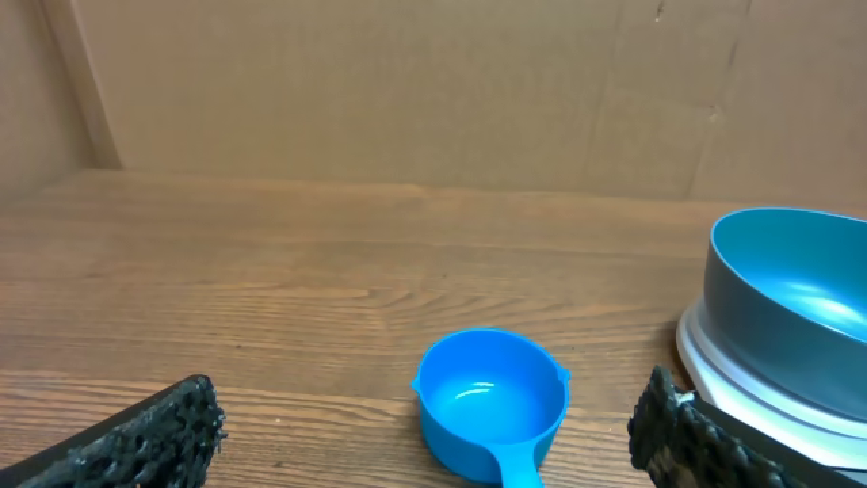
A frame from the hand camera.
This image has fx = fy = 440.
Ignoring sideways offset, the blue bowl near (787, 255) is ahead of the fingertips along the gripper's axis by 23.2 centimetres.
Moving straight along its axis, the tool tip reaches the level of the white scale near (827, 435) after 10.8 centimetres.
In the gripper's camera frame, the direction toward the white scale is down.
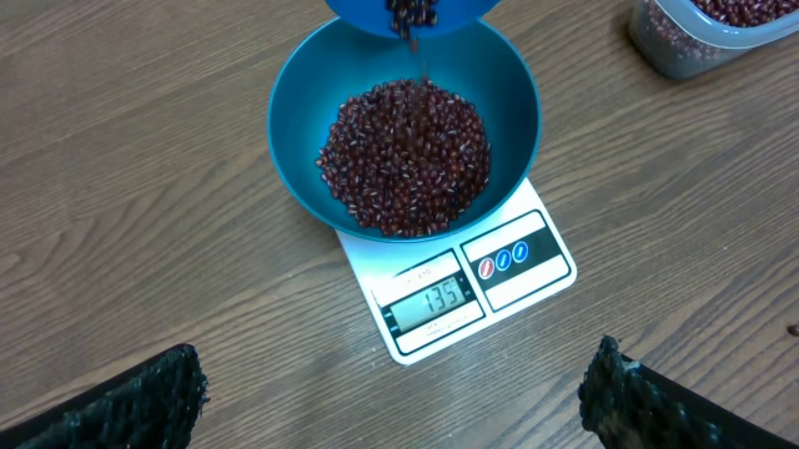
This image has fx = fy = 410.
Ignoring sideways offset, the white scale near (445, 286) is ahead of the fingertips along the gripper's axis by 17.7 centimetres.
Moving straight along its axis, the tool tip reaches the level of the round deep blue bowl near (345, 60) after 24.5 centimetres.
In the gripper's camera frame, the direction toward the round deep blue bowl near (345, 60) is up.
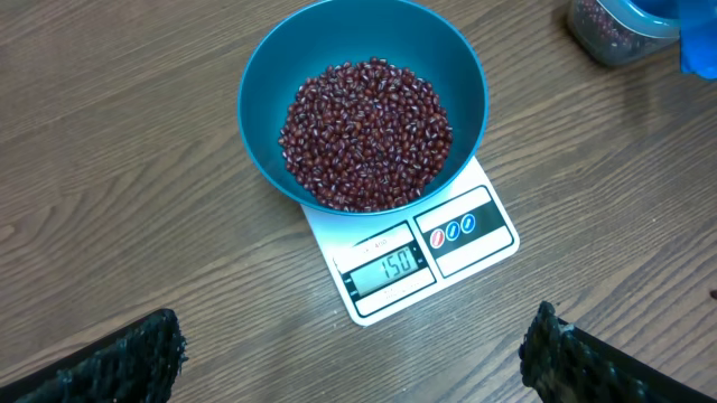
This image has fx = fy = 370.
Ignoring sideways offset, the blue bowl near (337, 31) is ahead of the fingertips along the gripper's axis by 24.6 centimetres.
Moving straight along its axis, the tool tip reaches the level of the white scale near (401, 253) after 17.6 centimetres.
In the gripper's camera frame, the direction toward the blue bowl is up.
